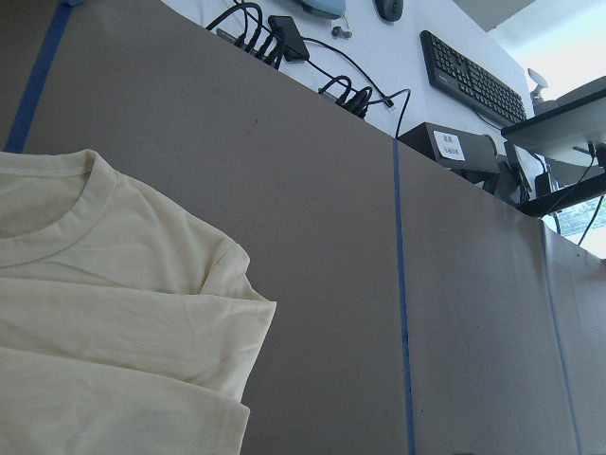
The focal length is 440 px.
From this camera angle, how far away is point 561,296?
0.80m

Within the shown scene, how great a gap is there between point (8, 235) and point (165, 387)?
141 mm

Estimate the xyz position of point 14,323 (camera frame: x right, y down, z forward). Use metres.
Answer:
(-0.173, 0.056, 0.263)

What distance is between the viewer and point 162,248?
341mm

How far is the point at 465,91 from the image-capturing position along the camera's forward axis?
1.01 metres

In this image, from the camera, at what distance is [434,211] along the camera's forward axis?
611 millimetres

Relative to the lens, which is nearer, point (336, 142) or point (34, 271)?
point (34, 271)

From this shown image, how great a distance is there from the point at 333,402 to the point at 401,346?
0.12 meters

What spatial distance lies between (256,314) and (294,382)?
0.08m

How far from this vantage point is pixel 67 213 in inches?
11.99

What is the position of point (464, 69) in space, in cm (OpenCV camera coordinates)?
(38.4, -38.2, 105.0)

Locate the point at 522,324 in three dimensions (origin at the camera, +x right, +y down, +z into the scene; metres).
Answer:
(0.335, 0.145, 0.674)

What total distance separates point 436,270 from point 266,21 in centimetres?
43.8

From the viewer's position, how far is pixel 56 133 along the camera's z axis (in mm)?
318

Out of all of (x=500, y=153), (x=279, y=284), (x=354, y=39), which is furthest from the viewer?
(x=500, y=153)

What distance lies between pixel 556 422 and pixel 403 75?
2.176 feet

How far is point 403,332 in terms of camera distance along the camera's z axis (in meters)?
0.49

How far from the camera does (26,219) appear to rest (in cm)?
28.8

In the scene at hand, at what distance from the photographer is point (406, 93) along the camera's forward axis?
0.87 meters

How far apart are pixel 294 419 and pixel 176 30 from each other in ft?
1.21

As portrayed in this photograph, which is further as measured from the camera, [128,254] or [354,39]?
[354,39]

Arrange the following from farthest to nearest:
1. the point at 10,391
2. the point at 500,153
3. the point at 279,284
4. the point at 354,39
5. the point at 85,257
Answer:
1. the point at 500,153
2. the point at 354,39
3. the point at 279,284
4. the point at 85,257
5. the point at 10,391

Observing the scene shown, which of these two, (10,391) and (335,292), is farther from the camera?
(335,292)
